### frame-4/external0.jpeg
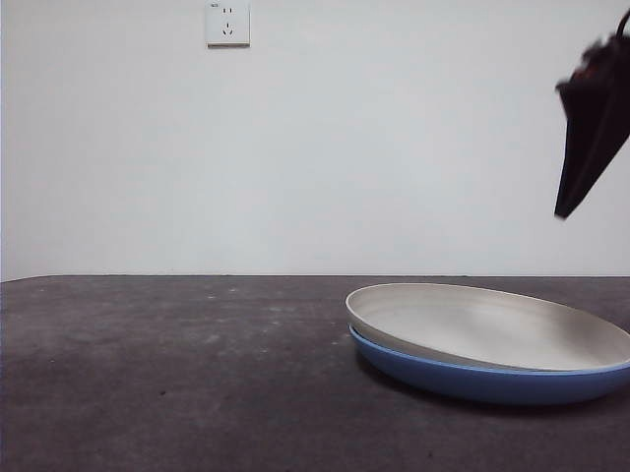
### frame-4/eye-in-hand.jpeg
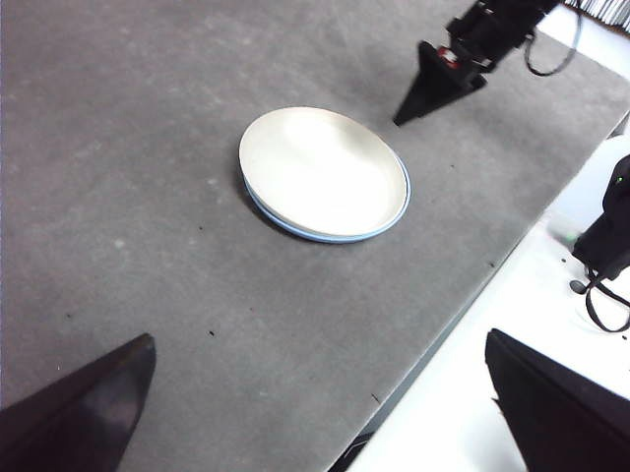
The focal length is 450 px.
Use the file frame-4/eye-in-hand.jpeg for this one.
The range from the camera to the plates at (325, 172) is 21.7 inches.
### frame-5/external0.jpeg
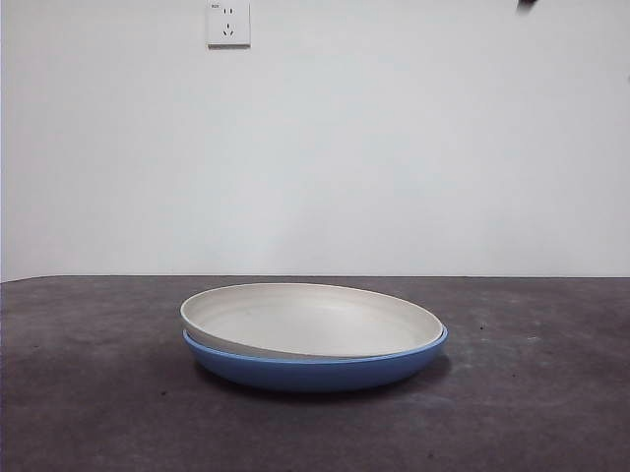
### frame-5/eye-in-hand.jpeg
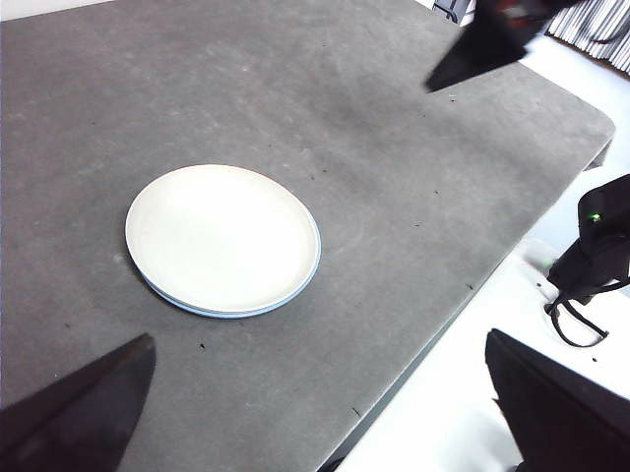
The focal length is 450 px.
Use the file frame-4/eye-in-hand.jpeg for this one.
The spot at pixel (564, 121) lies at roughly 28.8 inches from the camera.
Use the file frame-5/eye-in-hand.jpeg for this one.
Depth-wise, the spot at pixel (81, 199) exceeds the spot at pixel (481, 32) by 5.6 inches.
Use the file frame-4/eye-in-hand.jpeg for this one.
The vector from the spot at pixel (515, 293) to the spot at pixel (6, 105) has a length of 24.8 inches.
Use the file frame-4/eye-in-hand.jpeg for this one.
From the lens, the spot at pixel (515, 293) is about 19.6 inches away.
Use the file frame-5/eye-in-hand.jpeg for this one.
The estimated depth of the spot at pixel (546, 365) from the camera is 3.9 inches.
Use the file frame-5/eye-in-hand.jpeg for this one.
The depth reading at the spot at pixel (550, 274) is 22.7 inches.
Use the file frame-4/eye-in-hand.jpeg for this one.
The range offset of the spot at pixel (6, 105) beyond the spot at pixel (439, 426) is 5.5 inches.
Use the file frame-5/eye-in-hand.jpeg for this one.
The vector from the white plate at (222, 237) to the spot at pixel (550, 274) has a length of 16.4 inches.
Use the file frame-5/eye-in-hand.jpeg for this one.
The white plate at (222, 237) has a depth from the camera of 20.0 inches.
